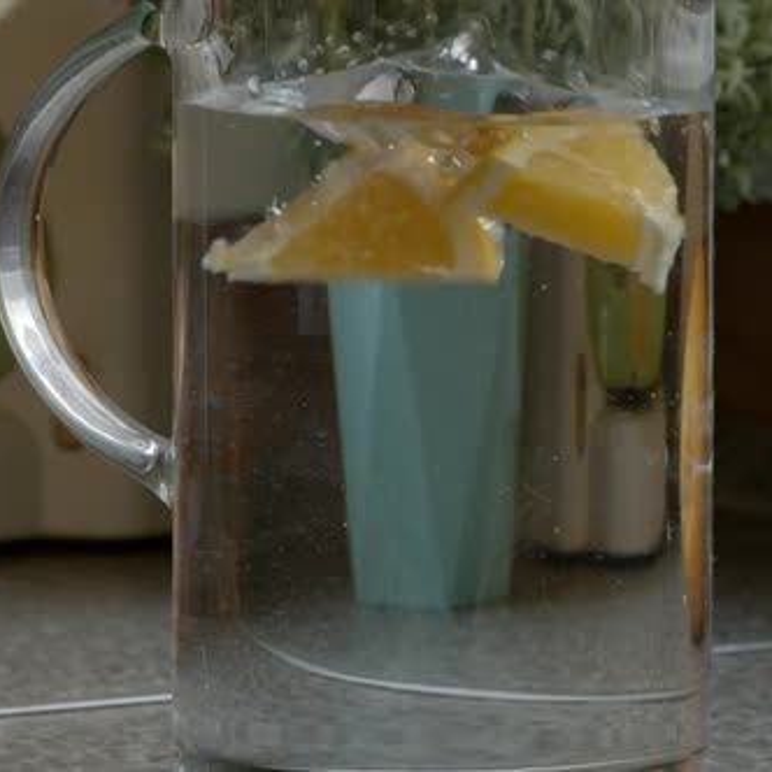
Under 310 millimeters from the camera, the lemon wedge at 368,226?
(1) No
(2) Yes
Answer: (1) No
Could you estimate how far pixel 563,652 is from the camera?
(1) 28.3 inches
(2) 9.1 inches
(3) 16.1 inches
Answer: (1) 28.3 inches
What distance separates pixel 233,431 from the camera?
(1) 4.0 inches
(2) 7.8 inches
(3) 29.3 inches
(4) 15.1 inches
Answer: (3) 29.3 inches
